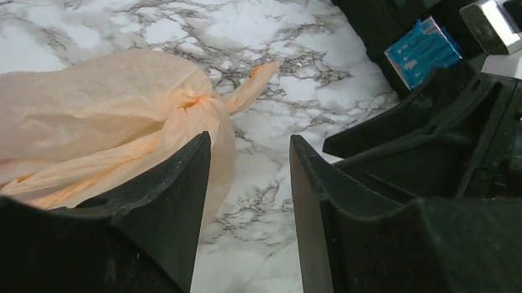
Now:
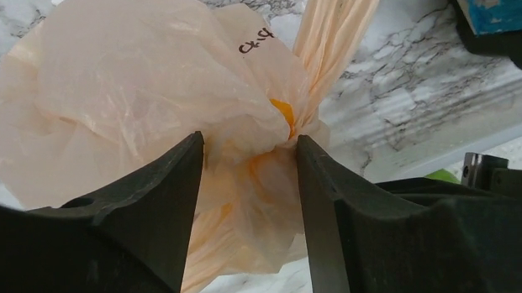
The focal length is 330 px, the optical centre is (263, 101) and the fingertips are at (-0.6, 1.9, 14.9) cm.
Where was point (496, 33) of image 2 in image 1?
[420, 84]
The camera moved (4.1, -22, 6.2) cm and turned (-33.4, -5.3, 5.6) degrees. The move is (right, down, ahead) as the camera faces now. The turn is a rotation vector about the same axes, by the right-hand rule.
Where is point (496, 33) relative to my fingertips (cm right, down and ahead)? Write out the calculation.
Same point in image 1: (420, 84)
Lens distortion: small
With the camera's turn undone = (420, 84) rotated by (33.4, 5.3, -5.6) degrees = (494, -176)
Shift in y = -176 - 33 = -209 px
Pixels from centre = -176 - 101 = -277 px
Depth = (focal length * move down - pixels from centre * move ahead) / shift = (330 * (-22) - (-277) * 6.2) / (-209) = (-7260 - (-1717.4)) / (-209) = -5542.6 / (-209) = 26.5 cm
Right of the camera ≈ 18.9 cm
Down from the camera ≈ -5.6 cm
From the fingertips = (right, down, depth) - fingertips = (18.9, -5.6, 26.5) - (-0.6, 1.9, 14.9) = (19.5, -7.5, 11.6) cm
If I closed now, would that point be between the fingertips? no
